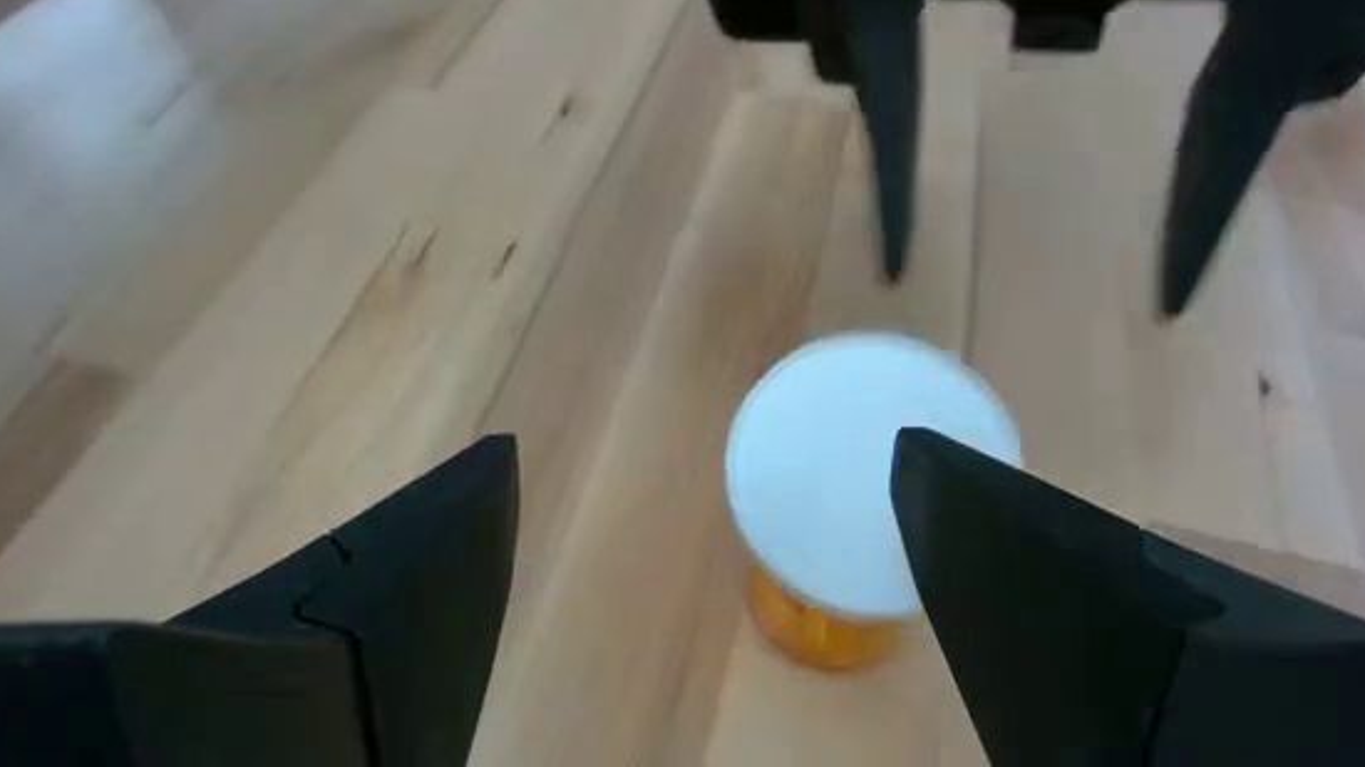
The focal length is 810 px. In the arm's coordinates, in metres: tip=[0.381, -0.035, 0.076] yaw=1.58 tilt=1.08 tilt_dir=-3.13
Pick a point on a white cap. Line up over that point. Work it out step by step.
White cap: at (872, 470)
Going straight down, the gripper lands at: (681, 677)
Error right in the image ≈ 0.027 m
Error up in the image ≈ 0.010 m
Image right, in the arm's axes = (cos(yaw), sin(yaw)) = (cos(1.58), sin(1.58)) = (-0.009, 1.000)
Image up, in the arm's axes = (-sin(yaw), cos(yaw)) = (-1.000, -0.009)
Move = error right × image right + error up × image up = 0.027 × (-0.009, 1.000) + 0.010 × (-1.000, -0.009) = (-0.010, 0.027) m
Goal = tip + move = (0.381, -0.035) + (-0.010, 0.027) = (0.371, -0.008) m
Length of the move = √((-0.010)² + 0.027²) = 0.029 m
Lined up already (within 0.02 m)? 0.029 ≥ 0.02, so no
